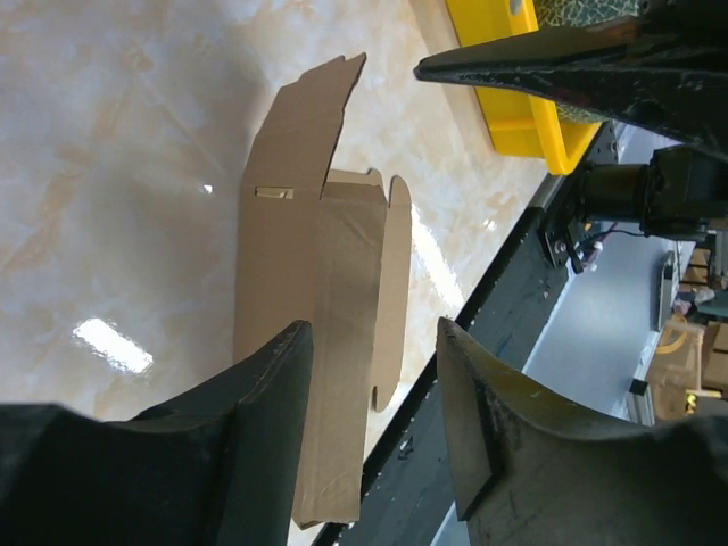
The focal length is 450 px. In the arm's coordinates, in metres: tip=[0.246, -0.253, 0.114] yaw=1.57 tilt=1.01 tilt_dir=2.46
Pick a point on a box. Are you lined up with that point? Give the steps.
Box: pixel (324, 247)
Where the gripper would land, going straight down: (340, 321)
Error right in the image ~ -0.004 m
Error up in the image ~ 0.027 m
Image right, in the arm's axes = (cos(yaw), sin(yaw)) = (cos(1.57), sin(1.57)) = (0.001, 1.000)
Image up, in the arm's axes = (-sin(yaw), cos(yaw)) = (-1.000, 0.001)
Move = error right * image right + error up * image up = -0.004 * (0.001, 1.000) + 0.027 * (-1.000, 0.001) = (-0.027, -0.004) m
New position = tip + move = (0.246, -0.253) + (-0.027, -0.004) = (0.219, -0.257) m
Length of the move = sqrt((-0.027)**2 + (-0.004)**2) = 0.027 m
Lined up (within 0.02 m)? 0.027 >= 0.02, so no
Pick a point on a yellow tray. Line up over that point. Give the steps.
Yellow tray: pixel (527, 127)
Where the gripper would land, going straight down: (340, 321)
Error right in the image ~ 0.217 m
Error up in the image ~ 0.096 m
Image right, in the arm's axes = (cos(yaw), sin(yaw)) = (cos(1.57), sin(1.57)) = (0.001, 1.000)
Image up, in the arm's axes = (-sin(yaw), cos(yaw)) = (-1.000, 0.001)
Move = error right * image right + error up * image up = 0.217 * (0.001, 1.000) + 0.096 * (-1.000, 0.001) = (-0.096, 0.217) m
New position = tip + move = (0.246, -0.253) + (-0.096, 0.217) = (0.150, -0.036) m
Length of the move = sqrt((-0.096)**2 + 0.217**2) = 0.237 m
Lined up to begin with (within 0.02 m)? 0.237 >= 0.02, so no
